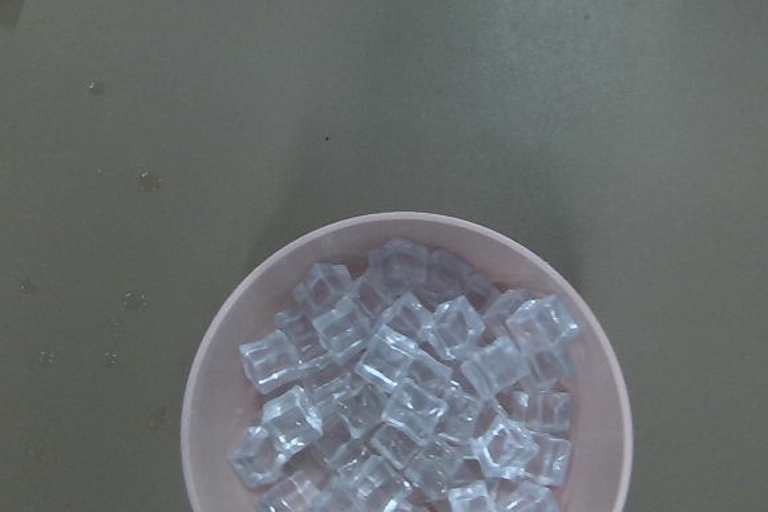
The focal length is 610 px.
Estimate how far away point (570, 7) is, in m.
0.372
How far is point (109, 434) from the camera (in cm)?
37.3
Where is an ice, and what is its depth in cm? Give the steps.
Position in the image: (258, 462)
Edge pixels: (240, 439), (275, 480)
Span in the image = sqrt((275 - 240)^2 + (480 - 439)^2) = 54 px
Real span: about 2.7 cm
Depth = focal length * real span / span in the image = 610 * 2.7 / 54 = 30.5 cm
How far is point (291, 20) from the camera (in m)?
0.377
